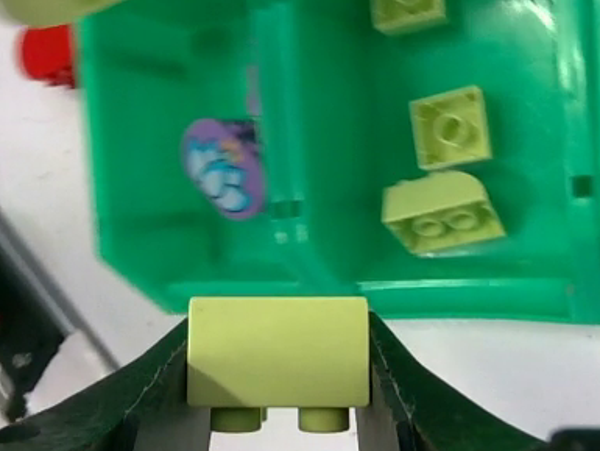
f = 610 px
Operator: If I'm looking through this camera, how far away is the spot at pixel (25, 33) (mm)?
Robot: About 415 millimeters
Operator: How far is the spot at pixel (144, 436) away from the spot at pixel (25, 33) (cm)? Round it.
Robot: About 40 centimeters
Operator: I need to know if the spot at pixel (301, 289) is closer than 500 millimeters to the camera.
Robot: Yes
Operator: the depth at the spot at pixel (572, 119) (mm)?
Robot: About 201 millimeters
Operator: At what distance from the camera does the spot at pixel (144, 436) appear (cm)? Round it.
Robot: About 8 centimeters
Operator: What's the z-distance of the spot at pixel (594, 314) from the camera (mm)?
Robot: About 237 millimeters
